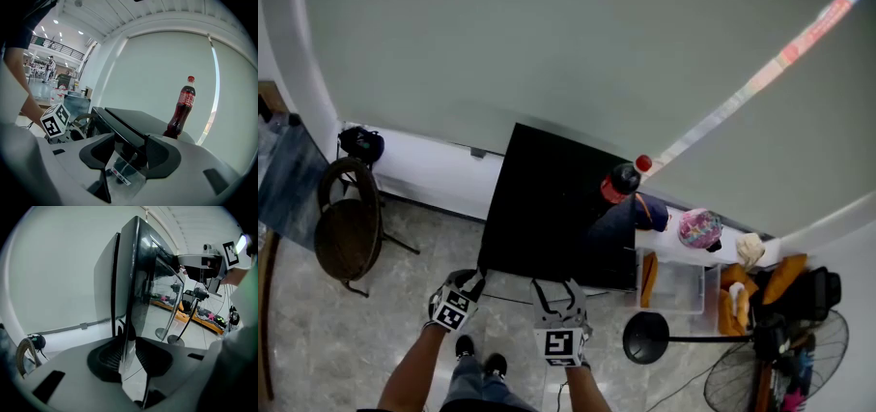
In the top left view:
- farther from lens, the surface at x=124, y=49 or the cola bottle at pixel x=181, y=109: the surface at x=124, y=49
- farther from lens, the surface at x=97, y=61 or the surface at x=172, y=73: the surface at x=97, y=61
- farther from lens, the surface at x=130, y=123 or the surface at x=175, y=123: the surface at x=175, y=123
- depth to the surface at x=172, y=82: 55.3 cm
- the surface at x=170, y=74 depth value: 56.7 cm
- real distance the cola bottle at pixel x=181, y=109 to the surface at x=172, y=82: 53.6 cm
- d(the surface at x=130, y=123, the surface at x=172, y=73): 73.7 cm
